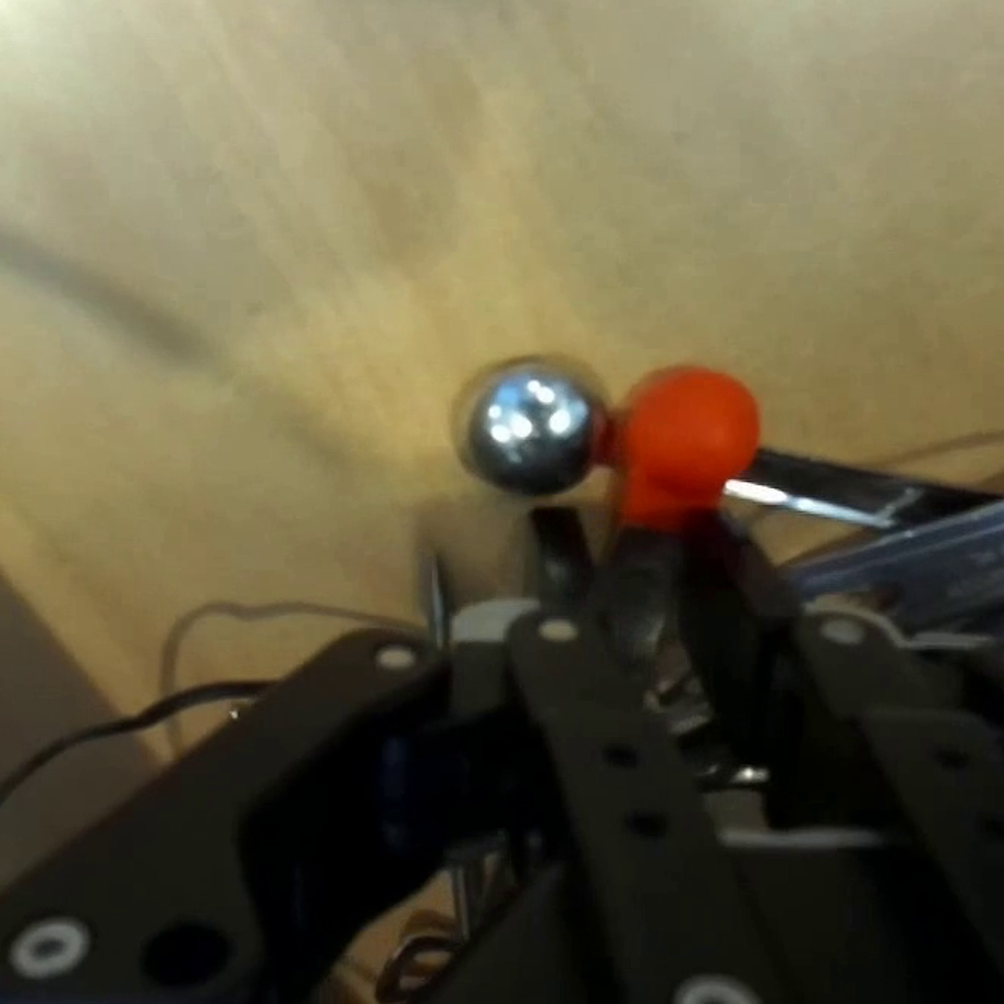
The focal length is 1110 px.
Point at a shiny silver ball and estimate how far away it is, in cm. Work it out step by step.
Pixel: (533, 428)
Opposite edges: (461, 407), (599, 444)
Span in pixels = √((599 − 461)² + (444 − 407)²) = 143 px
Real span ≈ 2.1 cm
Depth = focal length × real span / span in pixels = 1110 × 2.1 / 143 = 16.3 cm
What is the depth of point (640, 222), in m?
0.156
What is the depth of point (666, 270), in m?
0.159
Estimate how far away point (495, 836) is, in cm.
12.7
